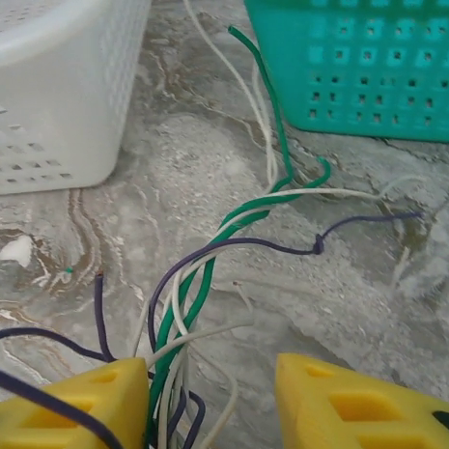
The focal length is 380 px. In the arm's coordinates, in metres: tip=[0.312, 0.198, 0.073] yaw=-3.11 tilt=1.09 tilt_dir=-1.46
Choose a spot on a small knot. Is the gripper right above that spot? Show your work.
Small knot: at (318, 246)
Going straight down, the gripper lands at: (237, 420)
Gap right in the picture ≈ 0.042 m
Gap up in the picture ≈ 0.073 m
Picture right, in the arm's axes = (cos(yaw), sin(yaw)) = (cos(-3.11), sin(-3.11)) = (-1.000, -0.032)
Picture up, in the arm's axes = (-sin(yaw), cos(yaw)) = (0.032, -1.000)
Move = gap right × picture right + gap up × picture up = 0.042 × (-1.000, -0.032) + 0.073 × (0.032, -1.000) = (-0.040, -0.074) m
Goal = tip + move = (0.312, 0.198) + (-0.040, -0.074) = (0.272, 0.124) m
Distance to move = √((-0.040)² + (-0.074)²) = 0.084 m
Lined up (within 0.02 m)? 0.084 ≥ 0.02, so no
